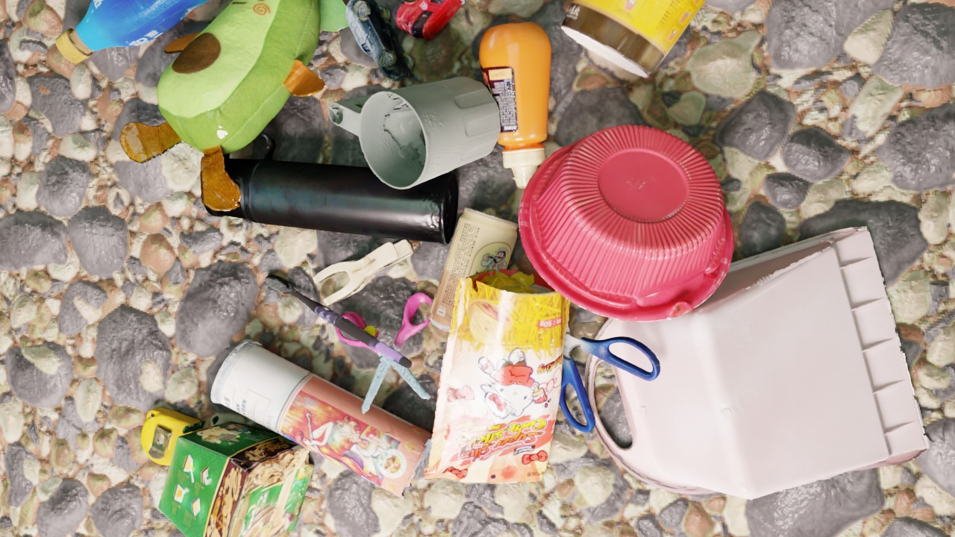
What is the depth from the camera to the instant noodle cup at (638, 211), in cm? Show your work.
Edge pixels: (518, 222), (731, 222)
Real span parallel to the image plane ≈ 18.2 cm
Span in the image = 731 − 518 = 213 px
Focal length ≈ 680 px
Distance from the camera = focal length × real span ÷ span in the image = 680 × 18.2 ÷ 213 = 58.1 cm
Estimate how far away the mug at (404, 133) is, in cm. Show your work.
Edge pixels: (335, 125), (488, 89)
Real span parallel to the image plane ≈ 14.3 cm
Span in the image = √((488 − 335)² + (125 − 89)²) = 157 px
Distance from the camera = focal length × real span ÷ span in the image = 680 × 14.3 ÷ 157 = 61.9 cm
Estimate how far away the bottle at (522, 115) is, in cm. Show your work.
Edge pixels: (518, 22), (518, 188)
Real span parallel to the image plane ≈ 15.6 cm
Span in the image = 188 − 22 = 166 px
Distance from the camera = focal length × real span ÷ span in the image = 680 × 15.6 ÷ 166 = 63.9 cm
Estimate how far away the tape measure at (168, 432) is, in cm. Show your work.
Edge pixels: (184, 414), (150, 460)
Real span parallel to the image plane ≈ 6.1 cm
Span in the image = √((184 − 150)² + (460 − 414)²) = 57 px
Distance from the camera = focal length × real span ÷ span in the image = 680 × 6.1 ÷ 57 = 72.8 cm
